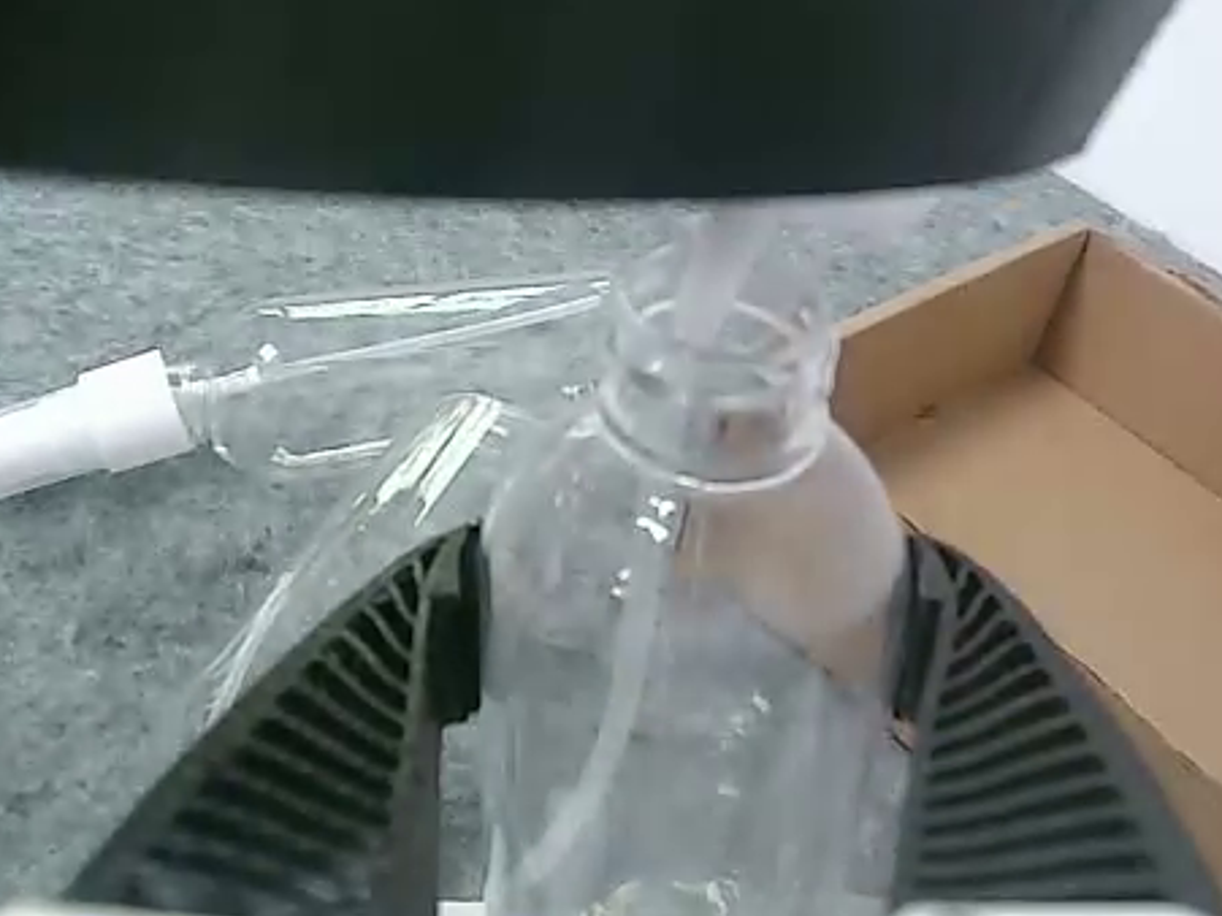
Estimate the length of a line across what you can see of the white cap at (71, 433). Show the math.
Real size ≈ 1.9 cm
Endpoints: (57, 390), (84, 472)
Size in pixels = sqrt((84 - 57)^2 + (472 - 390)^2) = 86 px
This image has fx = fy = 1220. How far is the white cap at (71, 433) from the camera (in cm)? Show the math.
Depth = focal length * real size / size in pixels = 1220 * 1.9 / 86 = 27.0 cm
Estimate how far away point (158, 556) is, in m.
0.256
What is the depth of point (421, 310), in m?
0.343
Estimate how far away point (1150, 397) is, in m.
0.372
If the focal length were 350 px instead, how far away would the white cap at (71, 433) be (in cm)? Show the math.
Depth = focal length * real size / size in pixels = 350 * 1.9 / 86 = 7.7 cm
